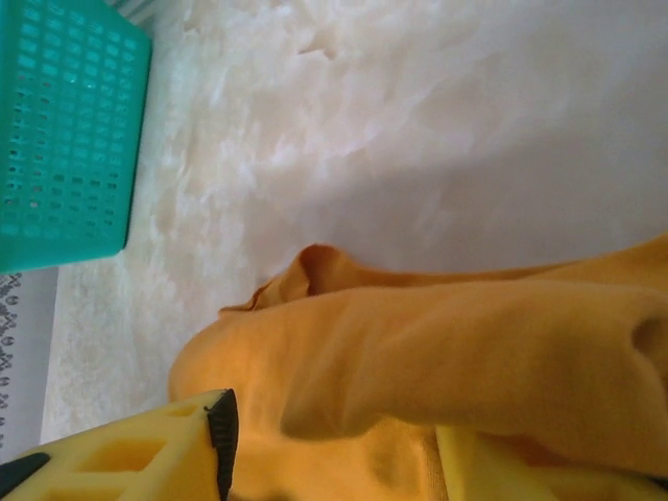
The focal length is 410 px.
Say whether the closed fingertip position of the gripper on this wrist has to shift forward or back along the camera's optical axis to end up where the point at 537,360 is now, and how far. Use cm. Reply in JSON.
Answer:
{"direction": "back", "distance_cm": 2.6}

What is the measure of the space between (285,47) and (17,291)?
0.59m

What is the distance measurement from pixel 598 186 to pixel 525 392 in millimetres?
69

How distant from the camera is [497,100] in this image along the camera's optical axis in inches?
5.02

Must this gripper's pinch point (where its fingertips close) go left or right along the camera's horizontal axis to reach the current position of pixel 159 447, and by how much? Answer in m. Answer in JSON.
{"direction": "left", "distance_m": 0.031}

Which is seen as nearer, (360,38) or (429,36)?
(429,36)

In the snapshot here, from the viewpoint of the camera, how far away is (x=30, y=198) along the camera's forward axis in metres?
0.29

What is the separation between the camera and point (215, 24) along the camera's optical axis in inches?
10.61

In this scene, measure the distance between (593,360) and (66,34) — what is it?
0.37 m

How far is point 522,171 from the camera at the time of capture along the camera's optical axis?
0.396 ft

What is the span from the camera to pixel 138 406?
0.32 meters

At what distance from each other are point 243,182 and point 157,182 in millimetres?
129

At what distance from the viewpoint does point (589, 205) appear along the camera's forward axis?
10.8 cm

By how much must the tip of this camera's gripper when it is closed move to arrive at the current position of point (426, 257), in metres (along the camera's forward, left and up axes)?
(0.049, -0.031, 0.035)

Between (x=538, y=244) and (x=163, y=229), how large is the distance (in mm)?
269

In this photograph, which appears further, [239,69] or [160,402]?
[160,402]

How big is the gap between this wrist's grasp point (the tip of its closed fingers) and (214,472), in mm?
29

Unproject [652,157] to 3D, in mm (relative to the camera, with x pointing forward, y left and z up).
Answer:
(98, -77, 24)

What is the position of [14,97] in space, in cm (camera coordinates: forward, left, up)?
(27.0, 21.3, 10.5)

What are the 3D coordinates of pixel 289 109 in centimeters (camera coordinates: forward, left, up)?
(20.5, 2.2, 7.3)

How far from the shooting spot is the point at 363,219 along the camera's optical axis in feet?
0.54

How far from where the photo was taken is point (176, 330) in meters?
0.28

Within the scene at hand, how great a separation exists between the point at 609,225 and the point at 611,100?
0.107 ft

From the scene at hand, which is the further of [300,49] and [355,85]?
[300,49]

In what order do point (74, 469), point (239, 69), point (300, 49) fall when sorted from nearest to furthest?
point (74, 469)
point (300, 49)
point (239, 69)

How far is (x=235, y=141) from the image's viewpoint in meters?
0.24

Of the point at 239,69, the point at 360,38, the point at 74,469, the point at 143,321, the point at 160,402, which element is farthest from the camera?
the point at 143,321
